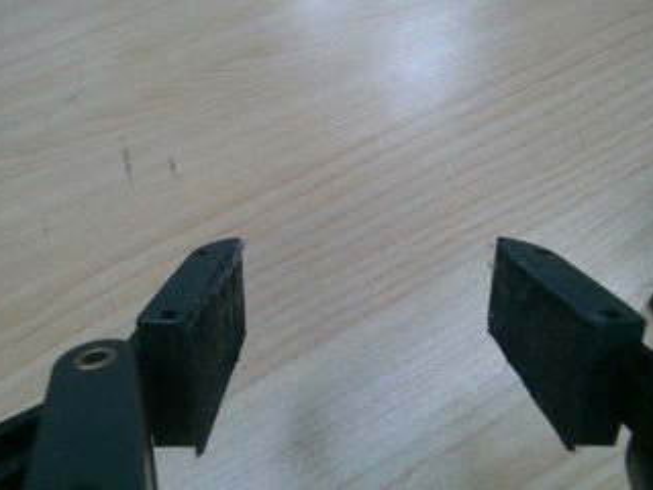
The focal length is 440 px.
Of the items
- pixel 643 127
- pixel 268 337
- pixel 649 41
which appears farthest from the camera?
pixel 649 41

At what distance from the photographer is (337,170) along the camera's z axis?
0.199 metres

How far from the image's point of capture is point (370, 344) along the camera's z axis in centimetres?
15.2

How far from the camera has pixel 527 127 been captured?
0.655ft

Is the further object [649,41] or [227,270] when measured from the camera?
[649,41]

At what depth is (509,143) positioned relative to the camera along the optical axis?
0.196m

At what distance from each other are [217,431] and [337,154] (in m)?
0.127

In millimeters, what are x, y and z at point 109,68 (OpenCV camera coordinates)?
(-134, -109, 271)

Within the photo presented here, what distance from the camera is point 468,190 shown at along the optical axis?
0.184 m

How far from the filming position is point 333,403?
0.467ft

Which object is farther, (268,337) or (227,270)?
(268,337)

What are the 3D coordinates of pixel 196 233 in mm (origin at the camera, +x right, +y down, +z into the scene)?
(-55, -5, 188)

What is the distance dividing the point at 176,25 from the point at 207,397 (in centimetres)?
28.5

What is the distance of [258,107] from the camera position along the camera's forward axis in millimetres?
231

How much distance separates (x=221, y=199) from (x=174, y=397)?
136 millimetres

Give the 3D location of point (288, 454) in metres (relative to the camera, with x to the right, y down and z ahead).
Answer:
(-0.012, 0.064, 0.135)

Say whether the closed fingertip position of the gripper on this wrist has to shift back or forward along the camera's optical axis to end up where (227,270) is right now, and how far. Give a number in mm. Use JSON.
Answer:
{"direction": "back", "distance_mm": 23}

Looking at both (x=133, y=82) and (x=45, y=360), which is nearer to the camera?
(x=45, y=360)

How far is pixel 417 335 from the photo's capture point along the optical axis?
0.152 meters

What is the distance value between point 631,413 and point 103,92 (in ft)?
0.930

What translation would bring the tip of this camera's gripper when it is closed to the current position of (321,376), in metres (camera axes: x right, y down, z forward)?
(-0.011, 0.037, 0.034)

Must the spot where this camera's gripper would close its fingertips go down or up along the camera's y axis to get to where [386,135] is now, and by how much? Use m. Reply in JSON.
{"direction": "up", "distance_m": 0.059}

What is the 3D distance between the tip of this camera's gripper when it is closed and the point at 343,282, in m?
0.053

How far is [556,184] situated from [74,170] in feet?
0.736

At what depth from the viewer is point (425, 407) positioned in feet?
0.454

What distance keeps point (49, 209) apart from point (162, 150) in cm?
5.9

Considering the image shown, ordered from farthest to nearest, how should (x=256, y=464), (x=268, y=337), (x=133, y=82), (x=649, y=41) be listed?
(x=133, y=82)
(x=649, y=41)
(x=268, y=337)
(x=256, y=464)
